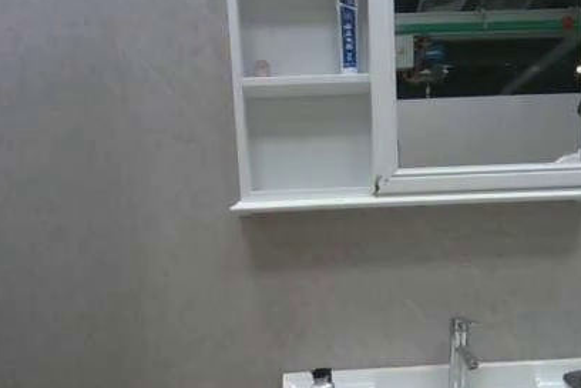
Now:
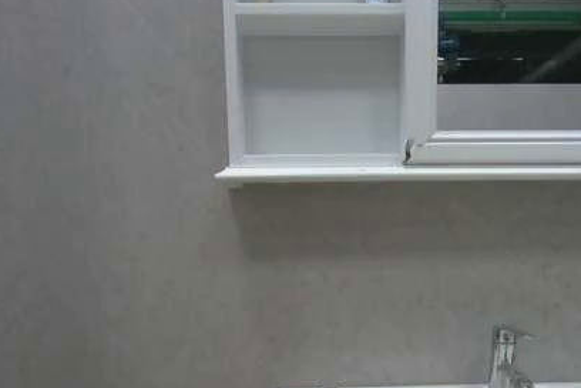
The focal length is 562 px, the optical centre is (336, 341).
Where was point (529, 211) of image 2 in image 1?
[477, 226]
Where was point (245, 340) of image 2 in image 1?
[256, 335]
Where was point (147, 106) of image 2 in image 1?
[174, 154]
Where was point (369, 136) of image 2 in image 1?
[348, 171]
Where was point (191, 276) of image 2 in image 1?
[211, 285]
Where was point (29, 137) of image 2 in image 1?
[82, 181]
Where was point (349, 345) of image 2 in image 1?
[338, 337]
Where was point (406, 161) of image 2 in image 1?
[376, 193]
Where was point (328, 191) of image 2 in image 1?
[317, 215]
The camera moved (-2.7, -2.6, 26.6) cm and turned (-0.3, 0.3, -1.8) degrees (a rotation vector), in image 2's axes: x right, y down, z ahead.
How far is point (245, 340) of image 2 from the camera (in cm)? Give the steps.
In image 1: (256, 335)
Lens distortion: small
Corrected for the turn = (256, 335) rotated by (0.3, -0.3, 1.8) degrees = (253, 329)
Parallax in y = 329 - 340 = -11 px
Pixels from centre = 329 - 341 = -12 px
Depth = (focal length · move down - pixels from centre · move ahead) / parallax = (562 · (-2.6) - (-12) · 26.6) / (-11) = (-1461.2 - (-319.2)) / (-11) = -1142 / (-11) = 103.8 cm
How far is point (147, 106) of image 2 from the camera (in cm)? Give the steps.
In image 1: (174, 154)
Lens distortion: small
Corrected for the turn = (174, 154) rotated by (0.3, -0.3, 1.8) degrees = (177, 145)
Parallax in y = 145 - 106 = 39 px
Pixels from centre = 145 - 341 = -196 px
Depth = (focal length · move down - pixels from centre · move ahead) / parallax = (562 · (-2.6) - (-196) · 26.6) / 39 = (-1461.2 - (-5213.6)) / 39 = 3752.4 / 39 = 96.2 cm
